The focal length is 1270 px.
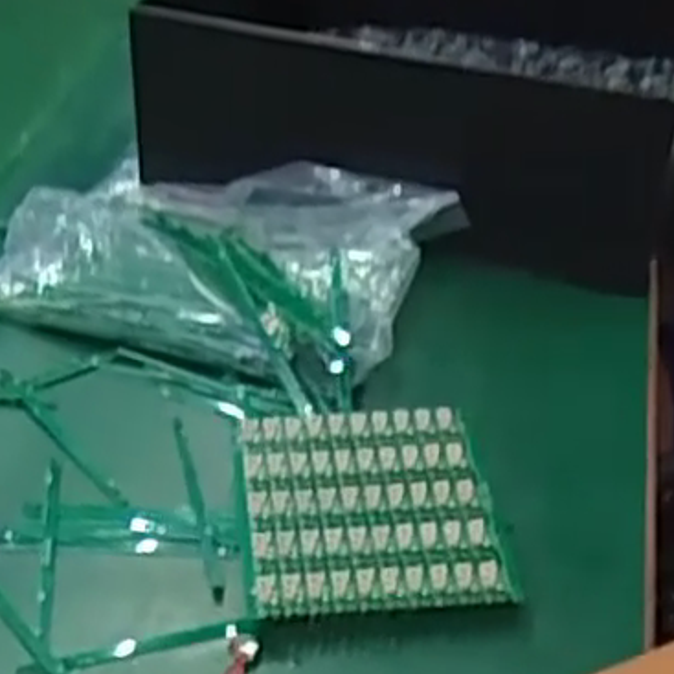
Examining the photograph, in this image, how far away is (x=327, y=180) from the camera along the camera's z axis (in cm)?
54.0

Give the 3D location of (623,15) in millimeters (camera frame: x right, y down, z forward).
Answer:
(161, -180, 740)

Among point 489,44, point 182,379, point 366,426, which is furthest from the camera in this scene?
point 489,44

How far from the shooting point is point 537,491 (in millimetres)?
429

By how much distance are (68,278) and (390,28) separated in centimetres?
26.7

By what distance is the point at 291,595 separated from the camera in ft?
1.232

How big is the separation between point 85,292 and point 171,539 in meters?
0.140

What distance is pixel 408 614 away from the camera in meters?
0.376

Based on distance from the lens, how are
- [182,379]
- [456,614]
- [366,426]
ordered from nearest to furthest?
[456,614], [366,426], [182,379]

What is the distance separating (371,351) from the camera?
47.9 cm

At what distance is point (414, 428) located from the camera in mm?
437

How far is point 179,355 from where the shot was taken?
487 millimetres

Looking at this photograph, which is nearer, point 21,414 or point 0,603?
point 0,603

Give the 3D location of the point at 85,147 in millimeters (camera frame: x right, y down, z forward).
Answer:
(-130, -97, 656)

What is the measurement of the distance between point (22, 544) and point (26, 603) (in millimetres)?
27

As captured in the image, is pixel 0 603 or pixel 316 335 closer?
pixel 0 603

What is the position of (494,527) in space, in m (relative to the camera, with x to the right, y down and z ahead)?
(0.050, 0.061, 0.403)

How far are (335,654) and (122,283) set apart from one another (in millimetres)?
196

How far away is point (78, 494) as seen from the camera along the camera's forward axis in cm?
42.7

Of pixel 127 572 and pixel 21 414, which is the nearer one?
pixel 127 572

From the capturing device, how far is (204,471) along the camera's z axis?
43.1 cm

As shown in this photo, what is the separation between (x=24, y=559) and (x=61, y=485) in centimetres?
3.6

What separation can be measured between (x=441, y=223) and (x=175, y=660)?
0.784 feet
